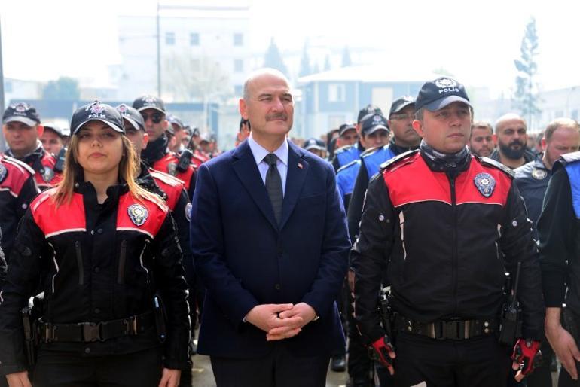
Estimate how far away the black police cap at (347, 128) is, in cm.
1030.0
